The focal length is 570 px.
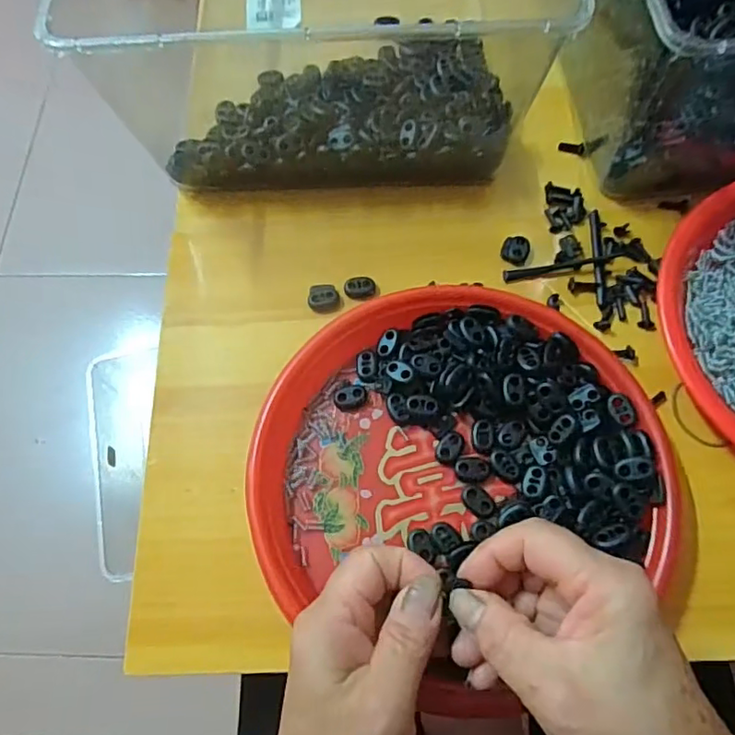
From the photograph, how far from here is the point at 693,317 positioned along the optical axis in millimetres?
373

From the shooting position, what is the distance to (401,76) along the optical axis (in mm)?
449

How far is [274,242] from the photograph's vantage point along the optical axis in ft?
1.410

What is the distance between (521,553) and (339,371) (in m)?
0.177

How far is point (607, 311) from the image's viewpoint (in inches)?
15.32

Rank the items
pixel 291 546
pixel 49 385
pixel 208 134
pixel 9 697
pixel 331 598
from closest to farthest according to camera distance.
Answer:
pixel 331 598, pixel 291 546, pixel 208 134, pixel 9 697, pixel 49 385

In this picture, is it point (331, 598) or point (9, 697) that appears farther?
point (9, 697)

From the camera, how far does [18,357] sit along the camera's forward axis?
1002 mm

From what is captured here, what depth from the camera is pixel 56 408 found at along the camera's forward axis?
1040mm

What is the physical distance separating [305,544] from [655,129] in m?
0.355

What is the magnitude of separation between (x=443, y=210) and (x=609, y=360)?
0.167m

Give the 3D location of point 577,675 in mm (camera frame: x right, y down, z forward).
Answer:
(75, 111, 206)

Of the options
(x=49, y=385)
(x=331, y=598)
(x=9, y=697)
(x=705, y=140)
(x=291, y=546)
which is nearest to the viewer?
(x=331, y=598)

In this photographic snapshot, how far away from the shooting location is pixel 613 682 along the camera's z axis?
20.1cm

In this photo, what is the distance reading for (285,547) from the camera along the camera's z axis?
32.9cm

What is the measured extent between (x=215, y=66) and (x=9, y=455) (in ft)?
2.588

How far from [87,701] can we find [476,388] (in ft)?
2.721

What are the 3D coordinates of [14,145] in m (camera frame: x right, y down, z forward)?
(-0.984, -0.618, 1.583)

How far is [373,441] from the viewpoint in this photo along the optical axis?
0.361 m

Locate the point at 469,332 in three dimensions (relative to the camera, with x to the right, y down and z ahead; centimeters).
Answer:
(6.5, -2.2, 36.4)

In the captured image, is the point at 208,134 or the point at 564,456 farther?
the point at 208,134

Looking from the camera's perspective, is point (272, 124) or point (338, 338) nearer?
point (338, 338)

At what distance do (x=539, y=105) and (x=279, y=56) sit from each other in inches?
8.77
